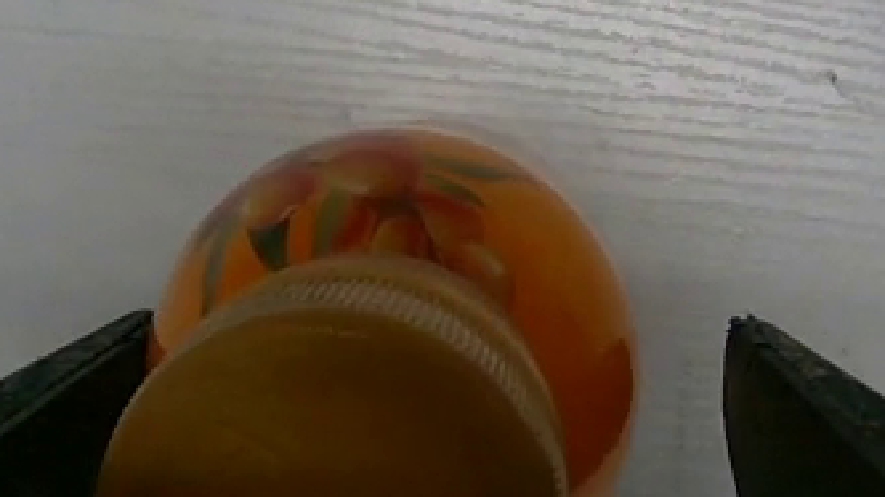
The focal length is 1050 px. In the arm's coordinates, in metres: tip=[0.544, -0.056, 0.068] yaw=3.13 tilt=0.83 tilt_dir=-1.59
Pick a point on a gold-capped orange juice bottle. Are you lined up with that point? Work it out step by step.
Gold-capped orange juice bottle: pixel (370, 442)
Spot straight below the gripper: (444, 337)
Gap right in the picture ≈ -0.003 m
Gap up in the picture ≈ 0.003 m
Picture right, in the arm's axes = (cos(yaw), sin(yaw)) = (cos(3.13), sin(3.13)) = (-1.000, 0.012)
Picture up, in the arm's axes = (-sin(yaw), cos(yaw)) = (-0.012, -1.000)
Move = gap right × picture right + gap up × picture up = -0.003 × (-1.000, 0.012) + 0.003 × (-0.012, -1.000) = (0.003, -0.003) m
Goal = tip + move = (0.544, -0.056) + (0.003, -0.003) = (0.547, -0.059) m
Length of the move = √(0.003² + (-0.003)²) = 0.004 m
Lined up (within 0.02 m)? 0.004 < 0.02, so yes
